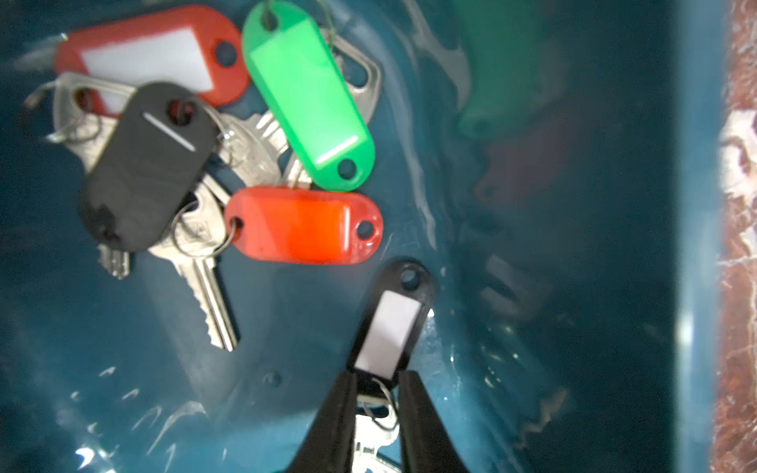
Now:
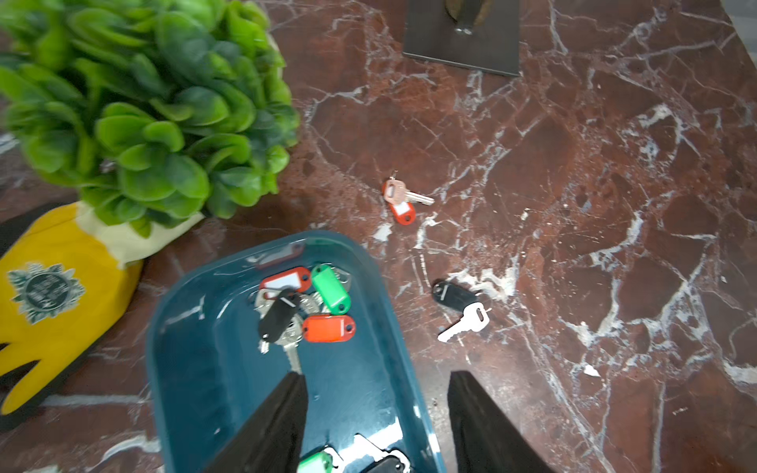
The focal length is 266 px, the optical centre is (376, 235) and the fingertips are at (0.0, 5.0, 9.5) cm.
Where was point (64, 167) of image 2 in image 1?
out of view
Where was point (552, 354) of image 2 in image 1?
out of view
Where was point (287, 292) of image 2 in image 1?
[163, 93]
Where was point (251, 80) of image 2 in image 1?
out of view
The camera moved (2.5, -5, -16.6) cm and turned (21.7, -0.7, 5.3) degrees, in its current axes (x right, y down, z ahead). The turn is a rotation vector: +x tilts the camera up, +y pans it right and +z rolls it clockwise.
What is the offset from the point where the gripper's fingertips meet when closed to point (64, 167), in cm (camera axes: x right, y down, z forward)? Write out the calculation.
In image 1: out of view, so can't triangulate
Depth: about 13.8 cm
Right of the camera: about -16.3 cm
Down from the camera: about -3.3 cm
Offset = (right, down, depth) - fingertips = (-16.3, -3.3, 13.8) - (0.0, 5.0, 9.5) = (-16.3, -8.3, 4.3) cm
Between the fingers? no
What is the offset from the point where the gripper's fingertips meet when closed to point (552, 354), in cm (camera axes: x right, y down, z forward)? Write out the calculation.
In image 1: out of view, so can't triangulate
Depth: about 26.8 cm
Right of the camera: about 17.8 cm
Down from the camera: about 11.3 cm
Offset = (right, down, depth) - fingertips = (17.8, 11.3, 26.8) - (0.0, 5.0, 9.5) = (17.8, 6.3, 17.3) cm
Between the fingers? no
